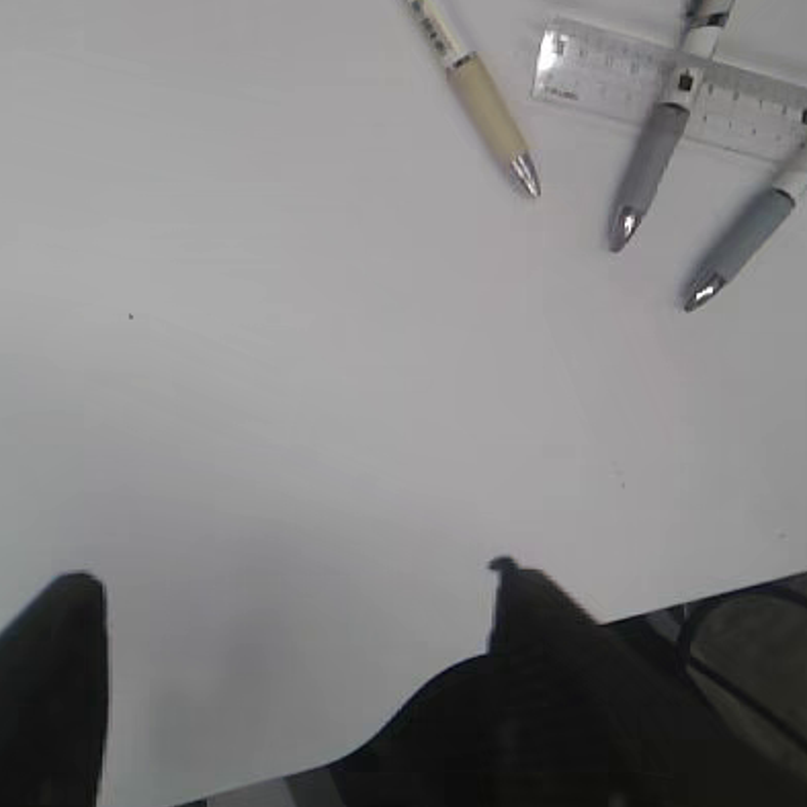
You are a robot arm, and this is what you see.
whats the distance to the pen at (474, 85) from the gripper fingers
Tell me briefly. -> 27.5 cm, roughly.
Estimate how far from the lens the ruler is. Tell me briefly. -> Roughly 36.8 cm.
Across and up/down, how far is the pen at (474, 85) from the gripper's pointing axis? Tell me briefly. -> Go 6.2 cm to the right and 4.2 cm up.
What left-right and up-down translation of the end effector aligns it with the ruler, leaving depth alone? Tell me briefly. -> Approximately 11.1 cm to the right and 4.5 cm up.
